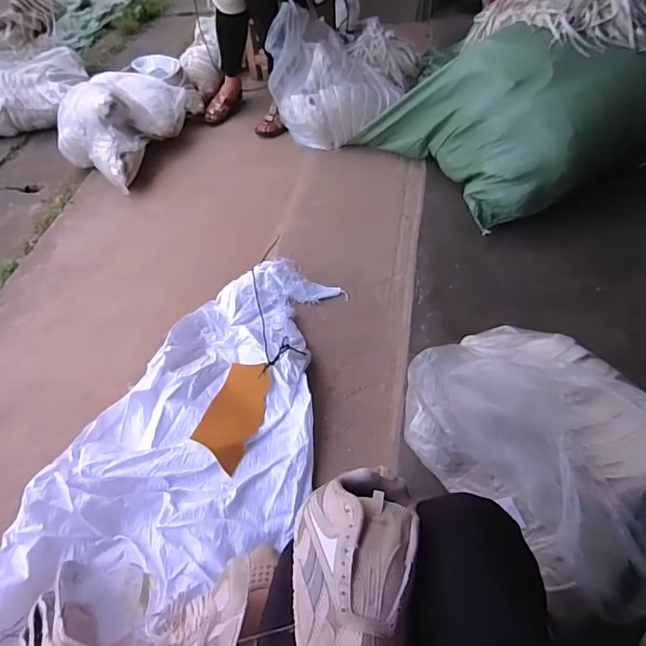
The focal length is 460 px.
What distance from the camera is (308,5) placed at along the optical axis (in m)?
1.736

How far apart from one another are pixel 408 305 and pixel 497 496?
560mm

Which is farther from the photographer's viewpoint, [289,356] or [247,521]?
[289,356]

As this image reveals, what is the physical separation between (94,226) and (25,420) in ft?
2.386

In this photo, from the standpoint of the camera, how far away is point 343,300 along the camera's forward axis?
1.230 metres

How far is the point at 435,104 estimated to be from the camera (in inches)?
53.41

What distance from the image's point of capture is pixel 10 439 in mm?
1052

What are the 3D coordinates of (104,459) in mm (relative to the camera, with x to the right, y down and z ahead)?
(-447, 280, 918)

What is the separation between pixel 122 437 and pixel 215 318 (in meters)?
0.366

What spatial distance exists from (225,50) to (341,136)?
1.735 feet

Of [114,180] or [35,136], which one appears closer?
[114,180]

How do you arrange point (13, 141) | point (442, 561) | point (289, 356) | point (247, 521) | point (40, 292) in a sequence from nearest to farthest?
point (442, 561) < point (247, 521) < point (289, 356) < point (40, 292) < point (13, 141)

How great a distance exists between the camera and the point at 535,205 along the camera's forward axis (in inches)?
52.29

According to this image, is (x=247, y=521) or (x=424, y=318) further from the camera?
(x=424, y=318)

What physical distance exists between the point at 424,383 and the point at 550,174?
74.8 centimetres

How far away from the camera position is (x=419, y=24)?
7.610ft

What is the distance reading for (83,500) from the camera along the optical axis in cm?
85.0

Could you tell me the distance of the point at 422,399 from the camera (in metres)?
0.804

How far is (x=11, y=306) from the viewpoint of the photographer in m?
1.320

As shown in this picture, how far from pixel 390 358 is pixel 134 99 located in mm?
1328

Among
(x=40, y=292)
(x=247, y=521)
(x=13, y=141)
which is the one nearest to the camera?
(x=247, y=521)

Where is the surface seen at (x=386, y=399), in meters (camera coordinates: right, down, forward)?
(0.142, 0.176, 1.051)

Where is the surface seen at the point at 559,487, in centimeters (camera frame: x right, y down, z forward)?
(35.7, 25.1, 71.3)
